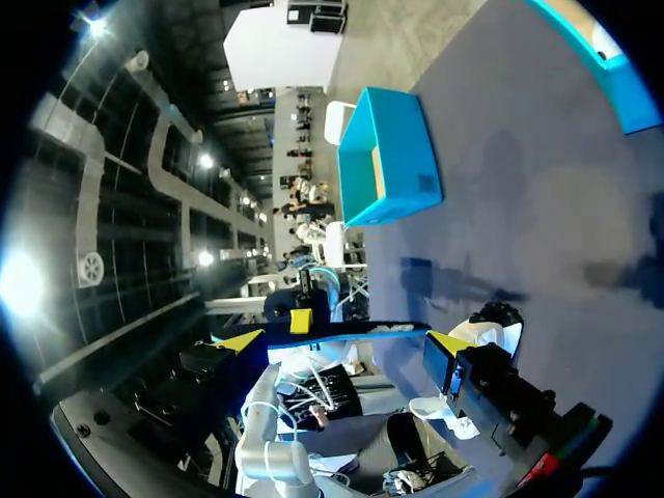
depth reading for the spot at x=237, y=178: 7237 mm
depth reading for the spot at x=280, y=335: 234 mm
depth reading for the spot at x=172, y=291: 4764 mm
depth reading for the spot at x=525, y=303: 245 mm
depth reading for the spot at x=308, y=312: 265 mm
